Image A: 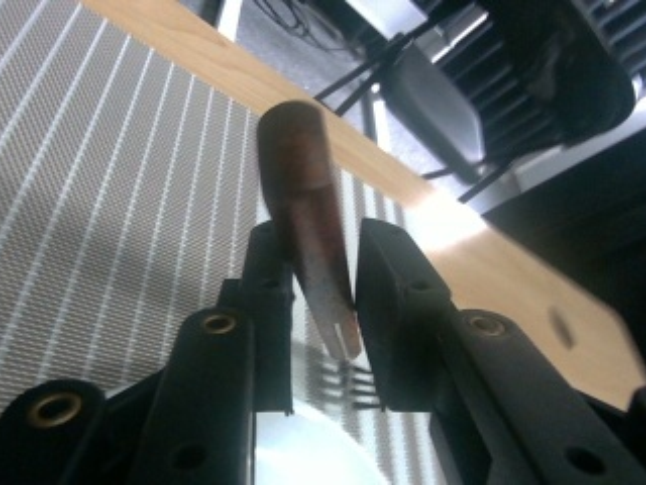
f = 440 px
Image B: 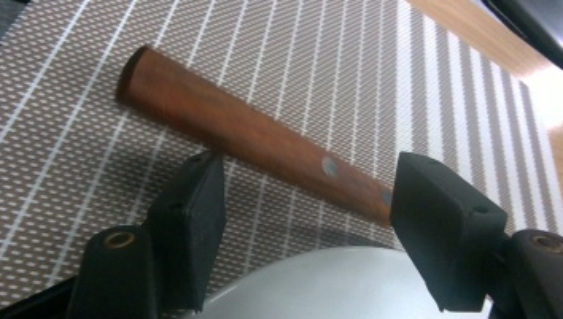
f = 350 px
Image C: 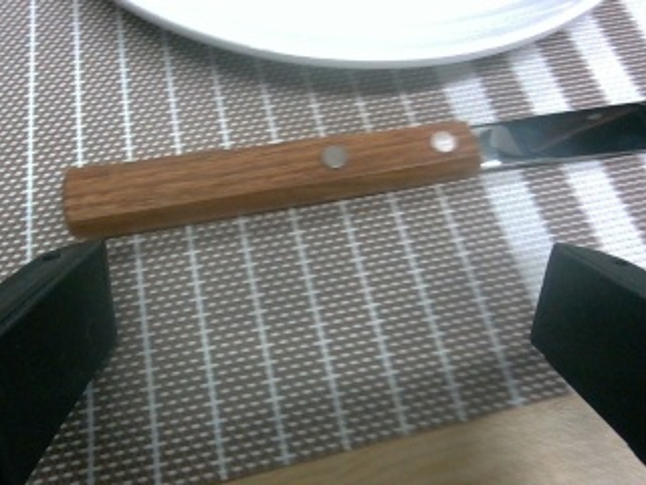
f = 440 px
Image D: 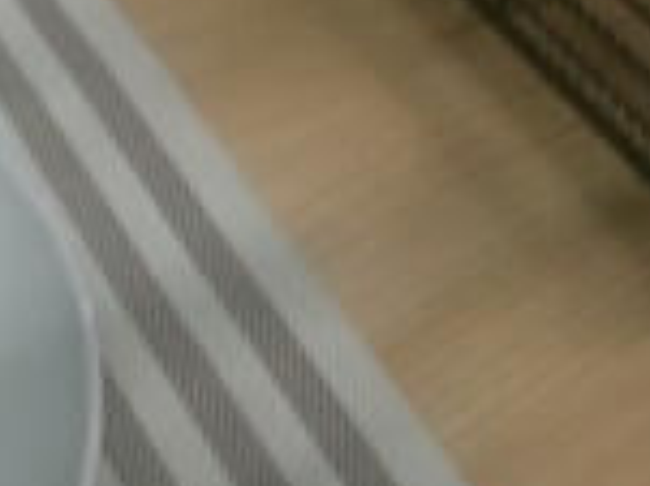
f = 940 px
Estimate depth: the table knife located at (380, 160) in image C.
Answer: 10.6 centimeters
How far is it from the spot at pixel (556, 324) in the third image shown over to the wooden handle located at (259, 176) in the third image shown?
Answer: 6.7 centimeters
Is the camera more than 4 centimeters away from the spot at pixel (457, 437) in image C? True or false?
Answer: true
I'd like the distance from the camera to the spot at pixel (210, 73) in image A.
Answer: 25.9 centimeters
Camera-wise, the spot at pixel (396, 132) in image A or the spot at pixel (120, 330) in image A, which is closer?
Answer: the spot at pixel (120, 330) in image A
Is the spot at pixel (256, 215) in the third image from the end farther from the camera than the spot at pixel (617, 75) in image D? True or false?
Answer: false
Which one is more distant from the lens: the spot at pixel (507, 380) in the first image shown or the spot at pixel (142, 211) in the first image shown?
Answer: the spot at pixel (142, 211) in the first image shown
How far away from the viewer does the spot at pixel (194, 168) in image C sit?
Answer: 9.8 centimeters
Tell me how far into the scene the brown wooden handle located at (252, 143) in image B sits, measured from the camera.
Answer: 11.6 centimeters
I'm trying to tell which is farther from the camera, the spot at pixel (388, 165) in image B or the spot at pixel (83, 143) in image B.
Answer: the spot at pixel (388, 165) in image B
